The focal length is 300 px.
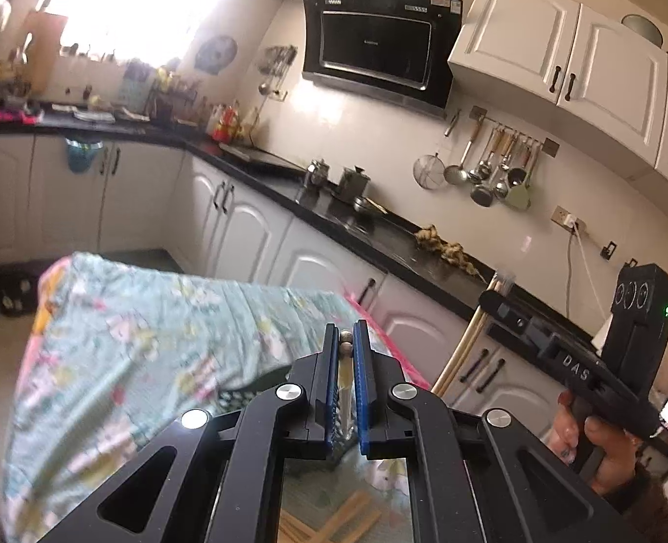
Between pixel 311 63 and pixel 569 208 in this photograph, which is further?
pixel 311 63

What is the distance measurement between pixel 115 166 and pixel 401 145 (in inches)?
54.08

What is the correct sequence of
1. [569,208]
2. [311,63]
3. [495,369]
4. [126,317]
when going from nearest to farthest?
[126,317]
[495,369]
[569,208]
[311,63]

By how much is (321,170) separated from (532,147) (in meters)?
0.974

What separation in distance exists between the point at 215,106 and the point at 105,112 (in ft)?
2.631

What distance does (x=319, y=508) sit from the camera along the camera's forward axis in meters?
0.307

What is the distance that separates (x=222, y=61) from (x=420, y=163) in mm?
1529

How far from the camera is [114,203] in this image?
3.810 feet

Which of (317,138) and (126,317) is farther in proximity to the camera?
(317,138)

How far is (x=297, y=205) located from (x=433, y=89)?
2.664 ft

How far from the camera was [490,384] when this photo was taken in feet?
2.433

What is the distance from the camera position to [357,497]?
34.0 cm

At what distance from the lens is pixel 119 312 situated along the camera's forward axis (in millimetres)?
447

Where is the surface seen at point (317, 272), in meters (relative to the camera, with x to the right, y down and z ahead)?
(-0.055, 0.003, 1.006)

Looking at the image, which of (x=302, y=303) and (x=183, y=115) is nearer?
(x=302, y=303)

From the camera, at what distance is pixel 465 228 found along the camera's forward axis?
124.4cm

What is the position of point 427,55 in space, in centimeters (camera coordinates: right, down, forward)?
(40.2, -93.4, 101.4)

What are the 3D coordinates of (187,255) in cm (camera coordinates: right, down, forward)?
(-76.1, -7.7, 143.5)

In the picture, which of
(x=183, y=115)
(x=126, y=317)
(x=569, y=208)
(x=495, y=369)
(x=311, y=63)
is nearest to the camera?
(x=126, y=317)

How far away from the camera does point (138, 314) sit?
18.47 inches

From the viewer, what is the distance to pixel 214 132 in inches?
63.83

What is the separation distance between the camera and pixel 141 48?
1152 millimetres

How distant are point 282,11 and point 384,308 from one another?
2241 mm
